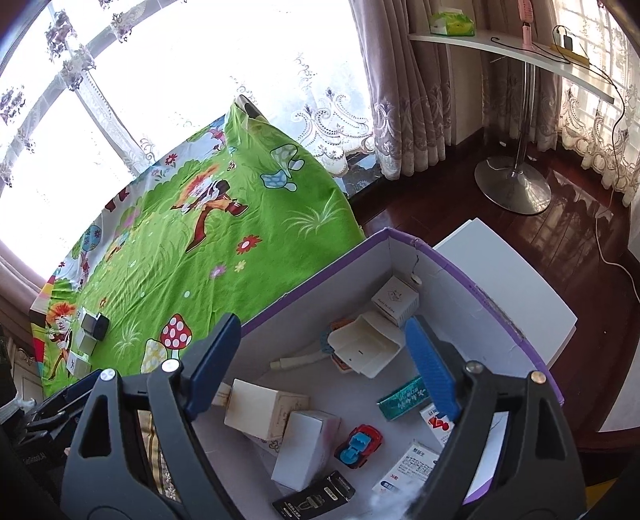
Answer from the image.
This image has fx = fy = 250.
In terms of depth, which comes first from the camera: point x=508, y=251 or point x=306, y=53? point x=508, y=251
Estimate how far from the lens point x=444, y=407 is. ~63mm
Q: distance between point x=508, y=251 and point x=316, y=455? ~355mm
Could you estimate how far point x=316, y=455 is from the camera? ~173mm
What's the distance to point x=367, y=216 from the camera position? ~1071mm
